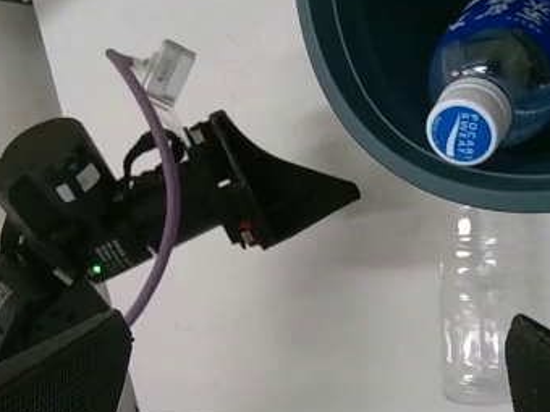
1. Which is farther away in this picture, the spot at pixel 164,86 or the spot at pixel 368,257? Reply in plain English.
The spot at pixel 368,257 lies farther out.
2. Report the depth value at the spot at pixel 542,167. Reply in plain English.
Depth: 25.4 cm.
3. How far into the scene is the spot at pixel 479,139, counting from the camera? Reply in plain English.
24.4 cm.
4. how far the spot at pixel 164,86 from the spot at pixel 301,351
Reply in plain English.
Just about 36.2 cm.
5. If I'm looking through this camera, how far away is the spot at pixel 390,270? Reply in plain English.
59.8 cm, roughly.
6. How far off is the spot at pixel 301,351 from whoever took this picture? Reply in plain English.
It's roughly 70.4 cm from the lens.
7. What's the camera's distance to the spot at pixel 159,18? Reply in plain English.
78.9 cm.
